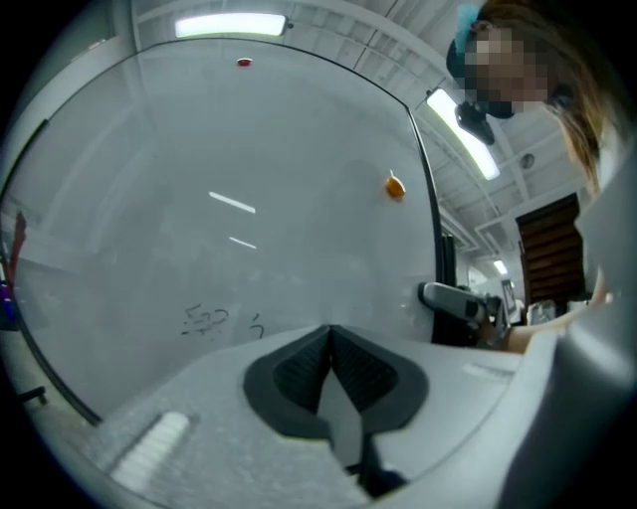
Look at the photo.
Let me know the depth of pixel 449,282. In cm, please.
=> 16
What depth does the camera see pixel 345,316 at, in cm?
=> 11
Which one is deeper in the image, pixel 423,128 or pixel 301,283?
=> pixel 423,128
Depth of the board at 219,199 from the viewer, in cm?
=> 11
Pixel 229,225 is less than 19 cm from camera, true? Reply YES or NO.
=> YES.
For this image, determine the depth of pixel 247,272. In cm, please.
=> 10
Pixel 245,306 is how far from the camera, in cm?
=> 10
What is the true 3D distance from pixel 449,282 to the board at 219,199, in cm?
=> 28
